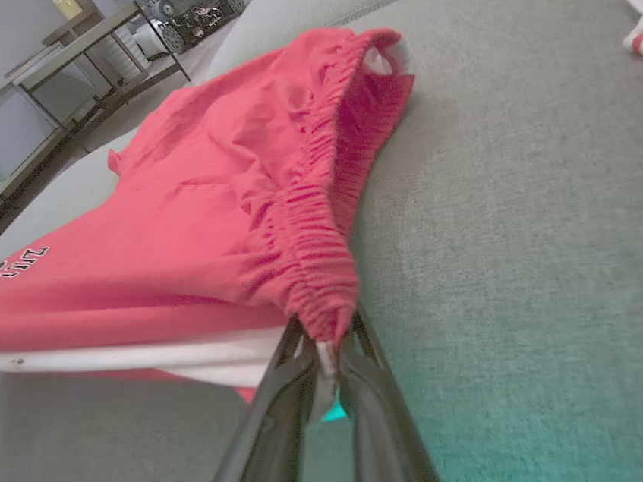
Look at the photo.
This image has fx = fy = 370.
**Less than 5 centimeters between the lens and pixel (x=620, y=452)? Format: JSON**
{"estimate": false}

